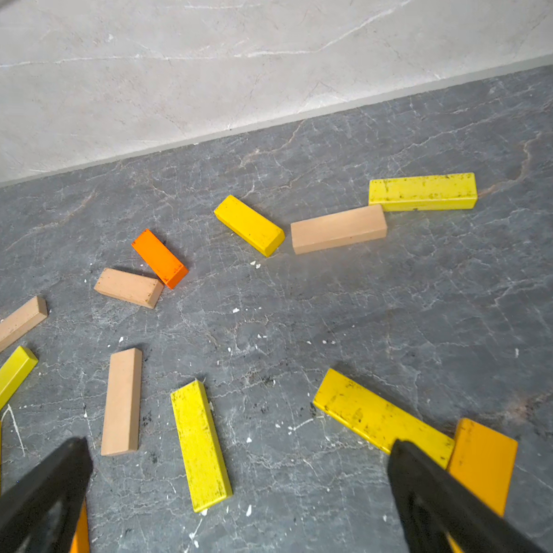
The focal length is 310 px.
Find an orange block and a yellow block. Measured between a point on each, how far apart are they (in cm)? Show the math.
Orange block: at (150, 248), depth ≈ 38.2 cm
Yellow block: at (199, 442), depth ≈ 25.8 cm
Gap across the image ≈ 17.9 cm
Depth gap = 38.2 - 25.8 = 12.4 cm
Total distance = √(gap across the image² + depth gap²) = √(17.9² + 12.4²) = 21.8 cm
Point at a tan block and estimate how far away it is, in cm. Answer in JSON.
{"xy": [119, 285], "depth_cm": 37.0}
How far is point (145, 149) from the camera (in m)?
0.544
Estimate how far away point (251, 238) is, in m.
0.338
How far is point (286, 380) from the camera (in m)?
0.273
